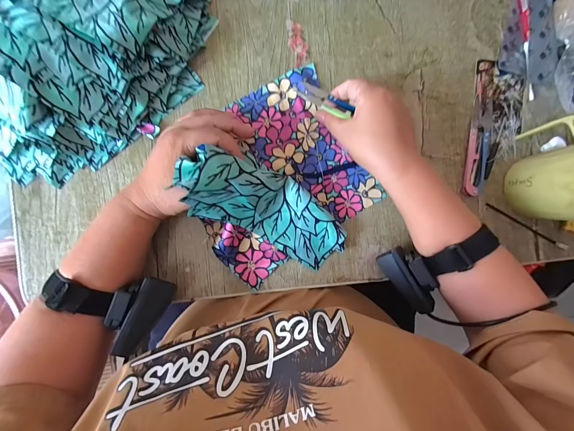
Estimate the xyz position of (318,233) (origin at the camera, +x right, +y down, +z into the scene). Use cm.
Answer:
(3.5, 2.0, 32.5)

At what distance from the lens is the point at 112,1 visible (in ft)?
0.88

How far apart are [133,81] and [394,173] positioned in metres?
0.28

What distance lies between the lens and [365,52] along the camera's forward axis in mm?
339

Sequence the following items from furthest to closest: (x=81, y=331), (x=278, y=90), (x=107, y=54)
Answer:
(x=278, y=90), (x=107, y=54), (x=81, y=331)

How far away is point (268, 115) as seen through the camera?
0.33 m

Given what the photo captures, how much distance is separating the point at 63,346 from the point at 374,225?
12.66 inches

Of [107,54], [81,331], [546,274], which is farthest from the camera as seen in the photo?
[546,274]

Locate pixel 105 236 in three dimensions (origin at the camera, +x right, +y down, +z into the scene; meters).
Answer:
(-0.162, 0.019, 0.258)

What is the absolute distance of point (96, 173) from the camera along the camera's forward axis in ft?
1.04

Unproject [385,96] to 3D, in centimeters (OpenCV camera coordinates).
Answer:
(9.3, -11.3, 27.2)

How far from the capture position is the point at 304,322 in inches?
9.11

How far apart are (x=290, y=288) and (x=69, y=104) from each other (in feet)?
0.94

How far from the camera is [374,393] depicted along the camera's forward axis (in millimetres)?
178

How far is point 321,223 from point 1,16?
347 mm

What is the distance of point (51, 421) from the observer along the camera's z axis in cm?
20.0

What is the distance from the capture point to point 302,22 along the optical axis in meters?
0.33

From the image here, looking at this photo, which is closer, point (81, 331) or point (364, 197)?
point (81, 331)

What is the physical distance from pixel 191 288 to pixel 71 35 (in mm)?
268

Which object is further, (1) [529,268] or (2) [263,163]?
(1) [529,268]

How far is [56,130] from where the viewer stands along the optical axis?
0.29 metres

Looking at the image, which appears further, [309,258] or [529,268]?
[529,268]

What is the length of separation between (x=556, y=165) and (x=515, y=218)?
81 millimetres
